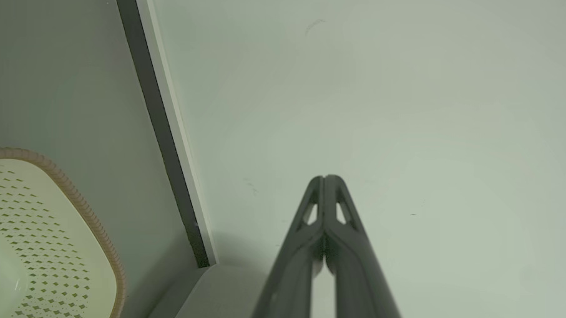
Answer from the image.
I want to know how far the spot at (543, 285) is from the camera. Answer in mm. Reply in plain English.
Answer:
Looks like 558 millimetres.
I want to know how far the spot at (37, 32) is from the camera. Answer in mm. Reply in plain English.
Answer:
Looks like 484 millimetres.
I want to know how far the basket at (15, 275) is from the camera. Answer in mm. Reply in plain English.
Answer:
Looks like 462 millimetres.
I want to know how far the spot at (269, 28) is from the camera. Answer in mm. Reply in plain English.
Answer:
Looks like 564 millimetres.
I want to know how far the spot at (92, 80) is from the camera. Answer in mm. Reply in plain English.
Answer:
Looks like 585 millimetres.
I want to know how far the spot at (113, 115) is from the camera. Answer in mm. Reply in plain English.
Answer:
Looks like 637 millimetres.
